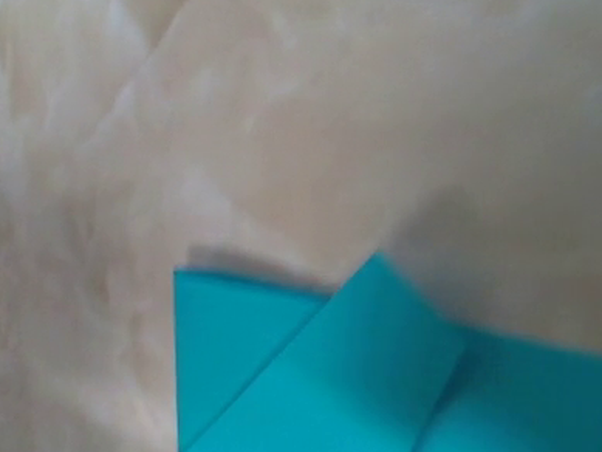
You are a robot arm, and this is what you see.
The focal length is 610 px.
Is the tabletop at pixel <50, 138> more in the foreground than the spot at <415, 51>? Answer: no
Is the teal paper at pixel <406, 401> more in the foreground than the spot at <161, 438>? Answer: yes
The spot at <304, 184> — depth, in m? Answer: 0.126m
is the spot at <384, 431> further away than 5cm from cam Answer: yes
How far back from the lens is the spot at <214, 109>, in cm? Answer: 14.3cm
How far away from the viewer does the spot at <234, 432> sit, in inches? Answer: 5.4in
